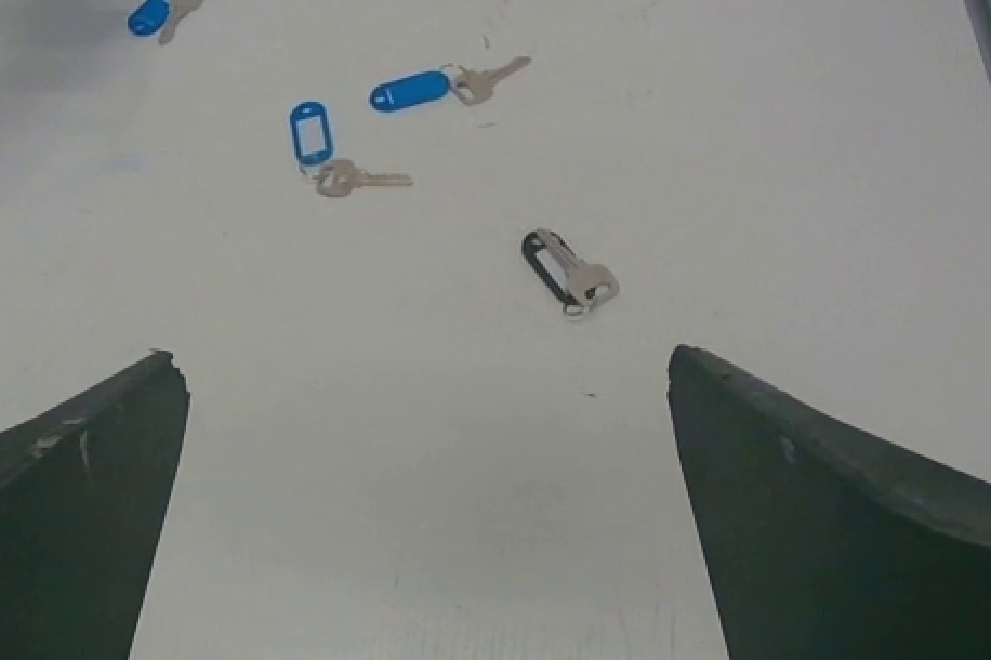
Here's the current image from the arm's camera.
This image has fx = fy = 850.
Q1. Pretend the robot grabs the small silver key at pixel column 470, row 87 and brings it to the blue tag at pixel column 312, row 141. Does the gripper carry it left or right in the frame?
(A) right
(B) left
A1. B

Q2. Advancing 10 cm: do the gripper fingertips pass the blue-tagged key at pixel column 423, row 87?
(A) Yes
(B) No
A2. B

Q3. Express, in the camera's frame, the shift needed to bring the blue tag at pixel column 312, row 141 to the location of the blue-tagged key at pixel column 423, row 87: left/right, up/down, forward/back.
(A) right by 6.3 cm; up by 3.5 cm; forward by 1.7 cm
(B) right by 6.3 cm; down by 3.5 cm; forward by 1.7 cm
(C) left by 6.3 cm; up by 3.5 cm; forward by 1.7 cm
(D) left by 6.3 cm; down by 3.5 cm; forward by 1.7 cm
A3. A

